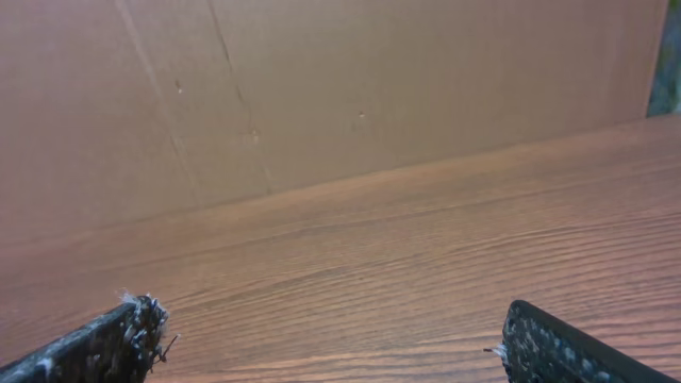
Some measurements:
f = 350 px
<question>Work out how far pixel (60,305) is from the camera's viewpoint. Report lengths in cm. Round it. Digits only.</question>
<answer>48</answer>
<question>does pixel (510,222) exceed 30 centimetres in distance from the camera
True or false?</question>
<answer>True.</answer>
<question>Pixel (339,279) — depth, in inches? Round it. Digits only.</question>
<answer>16</answer>
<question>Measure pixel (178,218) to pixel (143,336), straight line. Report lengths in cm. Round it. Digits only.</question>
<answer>63</answer>
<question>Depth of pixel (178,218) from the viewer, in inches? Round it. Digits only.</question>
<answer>26</answer>
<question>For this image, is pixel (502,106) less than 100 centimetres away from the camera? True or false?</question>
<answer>True.</answer>
